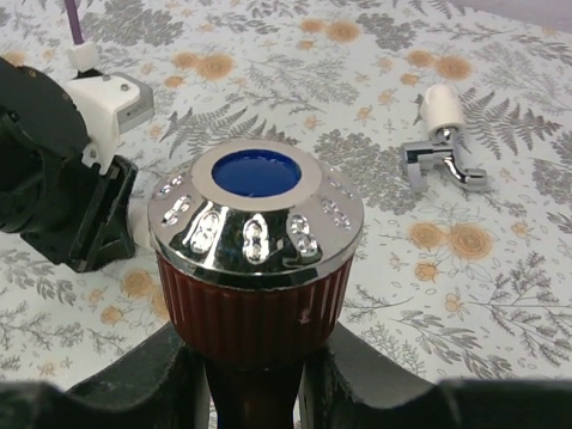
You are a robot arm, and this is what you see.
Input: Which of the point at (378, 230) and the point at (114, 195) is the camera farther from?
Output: The point at (378, 230).
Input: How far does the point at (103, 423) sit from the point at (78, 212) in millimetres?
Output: About 336 mm.
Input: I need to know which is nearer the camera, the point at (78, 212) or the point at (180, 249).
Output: The point at (180, 249).
